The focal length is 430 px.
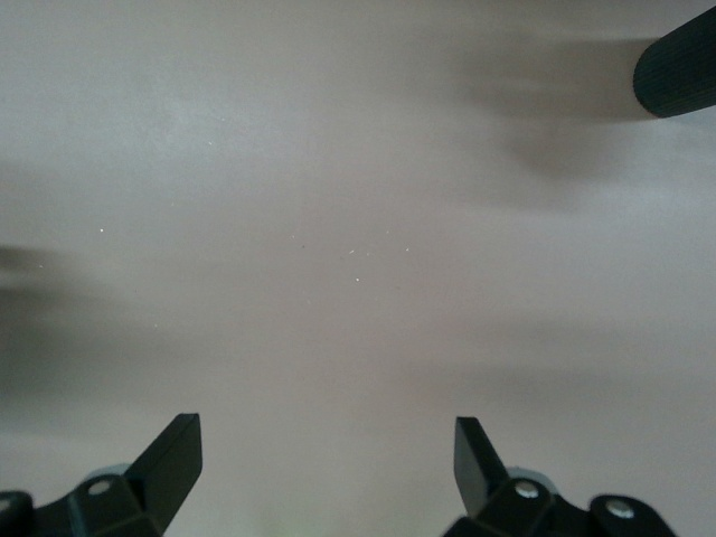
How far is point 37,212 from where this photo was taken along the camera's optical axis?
58.0cm

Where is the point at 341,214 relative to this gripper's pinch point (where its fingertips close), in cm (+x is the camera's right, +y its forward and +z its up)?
(-1.4, 40.8, 13.3)

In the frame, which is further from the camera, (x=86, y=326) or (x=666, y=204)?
(x=86, y=326)

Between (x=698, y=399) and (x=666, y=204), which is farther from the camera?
(x=698, y=399)

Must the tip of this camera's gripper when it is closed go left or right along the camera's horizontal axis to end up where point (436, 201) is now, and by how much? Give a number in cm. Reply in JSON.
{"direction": "right", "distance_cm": 11.0}

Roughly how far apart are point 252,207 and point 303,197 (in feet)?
0.229

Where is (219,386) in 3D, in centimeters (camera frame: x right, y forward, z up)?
(-20.0, 61.4, -16.5)

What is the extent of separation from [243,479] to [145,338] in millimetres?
251

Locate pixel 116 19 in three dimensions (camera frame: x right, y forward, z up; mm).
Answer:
(-307, 539, 315)

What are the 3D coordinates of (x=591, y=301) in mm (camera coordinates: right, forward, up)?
(311, 582, -42)

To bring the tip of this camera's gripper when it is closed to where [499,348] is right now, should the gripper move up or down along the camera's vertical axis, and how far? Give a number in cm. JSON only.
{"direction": "down", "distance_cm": 4.8}

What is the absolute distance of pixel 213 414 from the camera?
621mm

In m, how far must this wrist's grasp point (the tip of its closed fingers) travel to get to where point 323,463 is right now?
0.517

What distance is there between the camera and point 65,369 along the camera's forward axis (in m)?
0.616

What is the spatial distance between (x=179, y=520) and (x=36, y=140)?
0.579m

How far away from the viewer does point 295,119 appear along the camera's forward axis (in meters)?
0.554

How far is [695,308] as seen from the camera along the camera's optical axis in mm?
580

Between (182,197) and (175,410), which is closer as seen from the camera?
(182,197)

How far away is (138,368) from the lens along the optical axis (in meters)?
0.613

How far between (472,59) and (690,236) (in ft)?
1.209

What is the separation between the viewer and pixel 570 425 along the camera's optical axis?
24.01 inches

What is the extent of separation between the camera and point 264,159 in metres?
0.562

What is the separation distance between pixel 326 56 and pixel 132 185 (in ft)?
0.998

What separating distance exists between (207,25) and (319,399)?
1.688 feet

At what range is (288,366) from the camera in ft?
1.990
